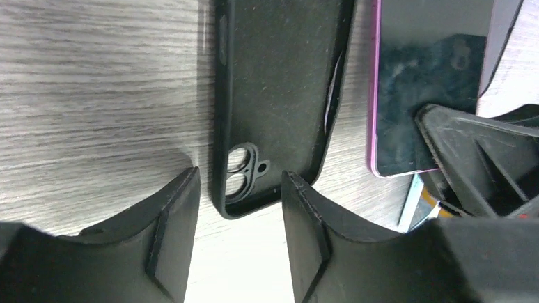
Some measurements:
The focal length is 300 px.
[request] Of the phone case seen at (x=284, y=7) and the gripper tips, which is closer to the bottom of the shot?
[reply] The gripper tips.
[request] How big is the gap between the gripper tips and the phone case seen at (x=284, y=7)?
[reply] Approximately 8 cm.
